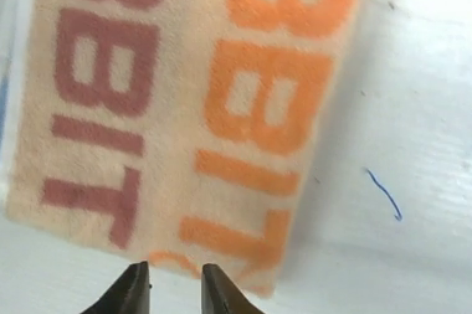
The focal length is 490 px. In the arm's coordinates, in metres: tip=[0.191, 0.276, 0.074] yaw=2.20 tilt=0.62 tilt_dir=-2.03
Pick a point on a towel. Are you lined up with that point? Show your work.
Towel: pixel (173, 42)
Spot straight below the gripper: (213, 226)
Offset right in the image ≈ -0.015 m
Offset up in the image ≈ 0.068 m
Image right, in the arm's axes = (cos(yaw), sin(yaw)) = (cos(2.20), sin(2.20)) = (-0.589, 0.808)
Image up, in the arm's axes = (-sin(yaw), cos(yaw)) = (-0.808, -0.589)
Move = offset right · image right + offset up · image up = -0.015 · (-0.589, 0.808) + 0.068 · (-0.808, -0.589) = (-0.046, -0.052) m
New position = tip + move = (0.191, 0.276) + (-0.046, -0.052) = (0.145, 0.224) m
Distance to move = √((-0.046)² + (-0.052)²) = 0.069 m
Lined up (within 0.02 m)? 0.069 ≥ 0.02, so no
